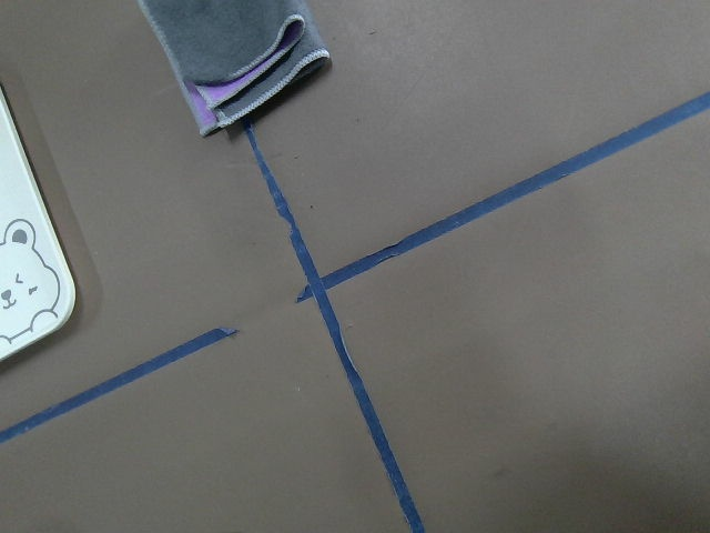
(1) How distant is the point at (302,177) from the point at (533,237), in cm?
Solution: It comes to 17.5 cm.
(2) Give me the depth of the point at (581,221). (in cm)
Solution: Estimated at 34.5 cm.
(3) Tell me how far into the scene the point at (183,23) sits, measured from the camera. (in cm)
Solution: The camera is 40.8 cm from the point at (183,23).
(4) how far is it the point at (581,221) to the point at (183,23)
(in cm)
Solution: Close to 33.8 cm.
(5) Between the point at (12,151) and the point at (302,177), which is at greater depth?
Solution: The point at (12,151) is more distant.
(6) Along the viewing direction, how far away is the point at (533,237), in cm?
Solution: Its depth is about 35.2 cm.
(7) How far off is the point at (493,26) from whoever took this picture, in cm?
Solution: I'd estimate 36.5 cm.
